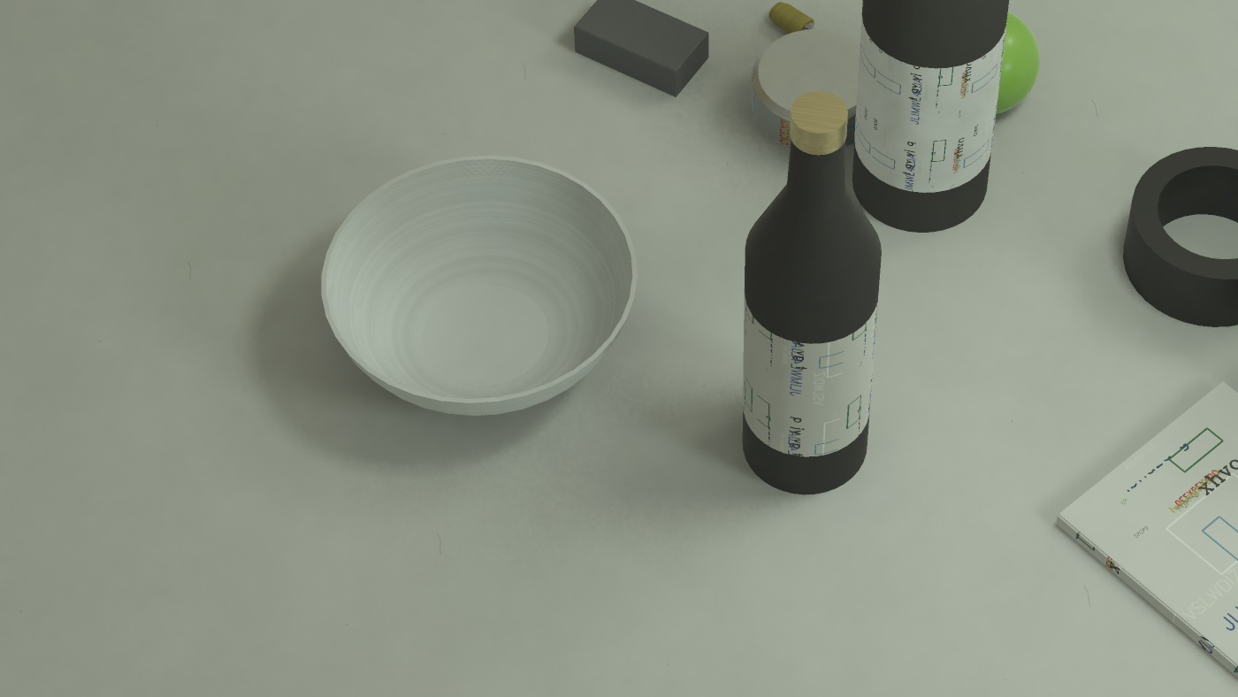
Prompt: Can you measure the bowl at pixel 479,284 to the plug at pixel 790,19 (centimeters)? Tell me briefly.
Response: It's about 30 centimetres.

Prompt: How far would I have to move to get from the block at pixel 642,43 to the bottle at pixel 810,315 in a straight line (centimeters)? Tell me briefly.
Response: The distance is about 39 centimetres.

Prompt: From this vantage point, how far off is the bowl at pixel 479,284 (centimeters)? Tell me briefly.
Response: About 180 centimetres from the camera.

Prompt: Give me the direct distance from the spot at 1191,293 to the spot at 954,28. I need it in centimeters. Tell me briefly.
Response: Looks like 23 centimetres.

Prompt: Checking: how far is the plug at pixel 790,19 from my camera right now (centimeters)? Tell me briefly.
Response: Roughly 192 centimetres from the viewpoint.

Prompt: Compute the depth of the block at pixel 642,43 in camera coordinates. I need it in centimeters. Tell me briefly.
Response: Depth: 190 centimetres.

